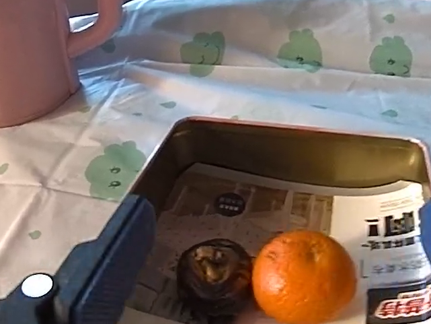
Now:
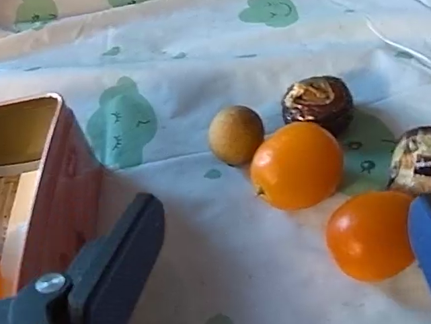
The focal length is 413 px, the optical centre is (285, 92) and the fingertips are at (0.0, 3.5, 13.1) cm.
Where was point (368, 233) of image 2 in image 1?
out of view
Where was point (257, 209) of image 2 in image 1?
out of view
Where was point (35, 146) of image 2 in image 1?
[351, 175]
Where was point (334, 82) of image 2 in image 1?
out of view
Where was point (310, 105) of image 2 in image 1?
out of view
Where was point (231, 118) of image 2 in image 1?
out of view
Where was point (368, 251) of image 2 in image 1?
out of view
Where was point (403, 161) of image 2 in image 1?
out of view
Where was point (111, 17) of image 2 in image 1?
[380, 82]
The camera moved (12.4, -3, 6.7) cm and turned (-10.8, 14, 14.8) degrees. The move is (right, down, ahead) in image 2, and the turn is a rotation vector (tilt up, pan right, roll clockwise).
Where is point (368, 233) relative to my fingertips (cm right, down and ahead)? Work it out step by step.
Same point in image 1: out of view, so can't triangulate
Depth ≈ 13.1 cm
Right of the camera ≈ 2.8 cm
Down from the camera ≈ 4.7 cm
From the fingertips = (right, down, depth) - fingertips = (2.8, 4.7, 13.1) - (0.0, 3.5, 13.1) = (2.8, 1.2, 0.0) cm
Would closing now pinch that exact spot? maybe
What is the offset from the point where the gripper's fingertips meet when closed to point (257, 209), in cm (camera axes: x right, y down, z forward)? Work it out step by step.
Same point in image 1: out of view, so can't triangulate
Depth ≈ 17.3 cm
Right of the camera = (x - centre x) * depth / focal length = (257 - 285) * 17.3 / 413 = -1.2 cm
Down from the camera = (y - centre y) * depth / focal length = (209 - 92) * 17.3 / 413 = 4.9 cm
From the fingertips = (right, down, depth) - fingertips = (-1.2, 4.9, 17.3) - (0.0, 3.5, 13.1) = (-1.2, 1.4, 4.2) cm
Would closing now pinch that exact spot? no
